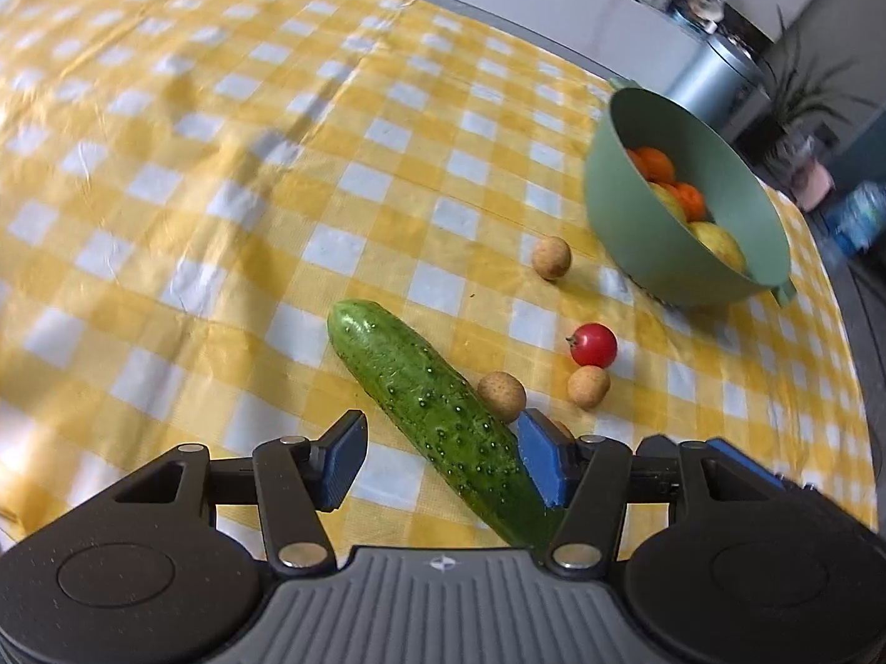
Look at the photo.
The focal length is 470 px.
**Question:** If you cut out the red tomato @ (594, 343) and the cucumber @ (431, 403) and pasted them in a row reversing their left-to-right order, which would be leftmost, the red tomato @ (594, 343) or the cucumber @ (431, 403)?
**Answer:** the red tomato

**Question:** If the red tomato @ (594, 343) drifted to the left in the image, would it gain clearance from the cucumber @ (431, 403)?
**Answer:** no

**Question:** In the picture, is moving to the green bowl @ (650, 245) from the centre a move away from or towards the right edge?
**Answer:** towards

